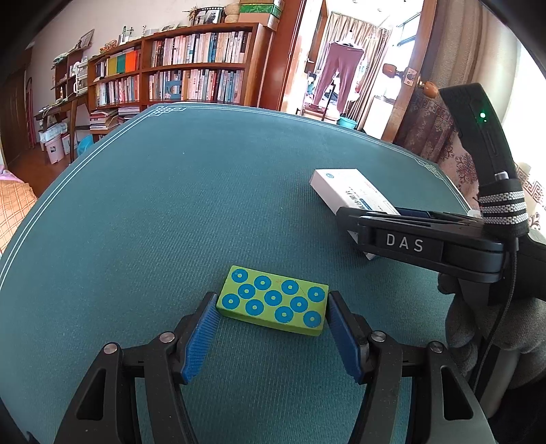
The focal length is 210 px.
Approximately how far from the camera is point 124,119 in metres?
1.149

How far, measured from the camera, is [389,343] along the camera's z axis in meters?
0.069

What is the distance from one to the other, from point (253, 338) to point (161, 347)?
6.1 cm

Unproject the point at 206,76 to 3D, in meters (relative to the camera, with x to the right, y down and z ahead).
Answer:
(-0.403, -0.973, 0.920)

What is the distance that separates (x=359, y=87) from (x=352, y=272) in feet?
14.083

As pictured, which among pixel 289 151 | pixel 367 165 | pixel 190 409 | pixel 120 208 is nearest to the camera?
pixel 190 409

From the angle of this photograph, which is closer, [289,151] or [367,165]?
[289,151]

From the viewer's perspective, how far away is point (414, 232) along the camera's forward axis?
0.276ft

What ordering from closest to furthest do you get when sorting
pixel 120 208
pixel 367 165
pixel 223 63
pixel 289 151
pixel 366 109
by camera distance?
pixel 120 208 < pixel 289 151 < pixel 367 165 < pixel 223 63 < pixel 366 109

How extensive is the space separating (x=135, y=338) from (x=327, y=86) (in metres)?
2.779

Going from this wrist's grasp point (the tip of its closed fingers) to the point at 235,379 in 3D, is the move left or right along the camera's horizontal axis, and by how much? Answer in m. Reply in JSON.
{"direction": "left", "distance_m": 0.022}

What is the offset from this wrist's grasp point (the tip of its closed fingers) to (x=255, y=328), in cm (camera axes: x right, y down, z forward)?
(-1.1, 1.9, -1.1)

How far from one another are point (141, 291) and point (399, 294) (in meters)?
0.199

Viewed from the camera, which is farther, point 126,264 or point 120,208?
point 120,208

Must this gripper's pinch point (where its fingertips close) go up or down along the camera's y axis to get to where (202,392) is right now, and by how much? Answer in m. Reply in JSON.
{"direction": "down", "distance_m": 0.049}

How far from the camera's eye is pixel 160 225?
15.8 centimetres

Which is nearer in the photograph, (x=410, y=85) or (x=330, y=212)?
(x=330, y=212)

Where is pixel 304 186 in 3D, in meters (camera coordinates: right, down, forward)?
(0.034, -0.059, 0.227)

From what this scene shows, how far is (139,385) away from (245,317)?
8.0 cm

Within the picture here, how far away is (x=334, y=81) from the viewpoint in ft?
6.452

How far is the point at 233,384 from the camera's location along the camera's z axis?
0.095 meters

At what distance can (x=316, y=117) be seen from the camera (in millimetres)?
2733

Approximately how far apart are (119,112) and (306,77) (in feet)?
7.564

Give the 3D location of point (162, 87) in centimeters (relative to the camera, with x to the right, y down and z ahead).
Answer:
(-75.5, -102.5, 97.8)

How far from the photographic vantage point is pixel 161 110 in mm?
351

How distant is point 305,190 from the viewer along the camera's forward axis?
0.728 ft

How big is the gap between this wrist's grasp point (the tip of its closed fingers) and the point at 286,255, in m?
0.039
